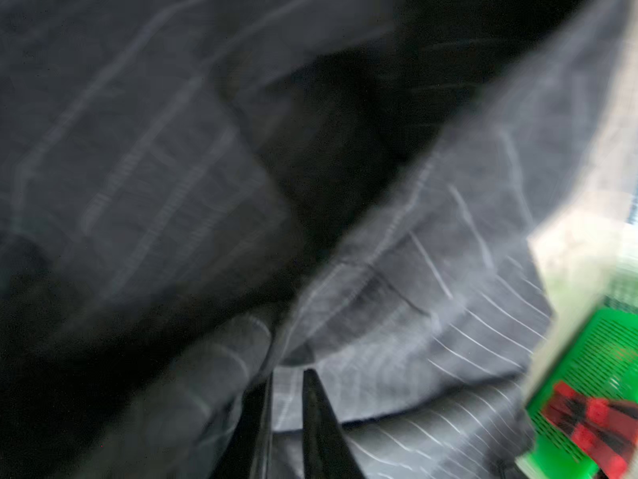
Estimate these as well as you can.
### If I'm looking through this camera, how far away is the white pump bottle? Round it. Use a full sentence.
The camera can't see the white pump bottle from here.

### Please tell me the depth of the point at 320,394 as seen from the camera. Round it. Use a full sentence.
From the viewpoint of this photo, the point at 320,394 is 8 cm away.

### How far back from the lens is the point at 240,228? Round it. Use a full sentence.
Measured from the camera, the point at 240,228 is 7 cm away.

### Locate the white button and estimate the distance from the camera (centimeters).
This photo doesn't show any white button.

